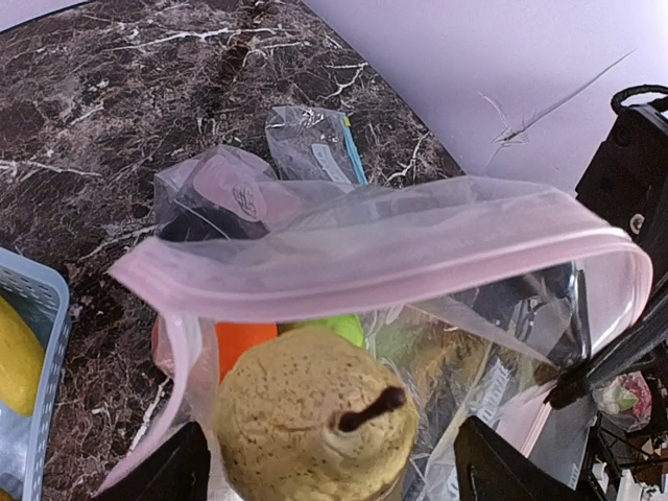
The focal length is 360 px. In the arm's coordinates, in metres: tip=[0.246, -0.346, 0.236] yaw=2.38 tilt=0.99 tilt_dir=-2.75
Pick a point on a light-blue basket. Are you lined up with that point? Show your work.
Light-blue basket: at (33, 287)
Where the gripper would land if it went straight down: (333, 441)
Offset right in the picture ~ -0.136 m
Offset up in the picture ~ 0.071 m
Picture right, in the arm's axes = (cos(yaw), sin(yaw)) = (cos(2.38), sin(2.38)) = (-0.724, 0.690)
Picture up, in the arm's axes = (-sin(yaw), cos(yaw)) = (-0.690, -0.724)
Move = offset right * picture right + offset up * picture up = -0.136 * (-0.724, 0.690) + 0.071 * (-0.690, -0.724) = (0.049, -0.145) m
Goal = tip + move = (0.246, -0.346) + (0.049, -0.145) = (0.295, -0.491) m
Length of the move = sqrt(0.049**2 + (-0.145)**2) = 0.153 m
Lined up (within 0.02 m)? 0.153 >= 0.02, so no
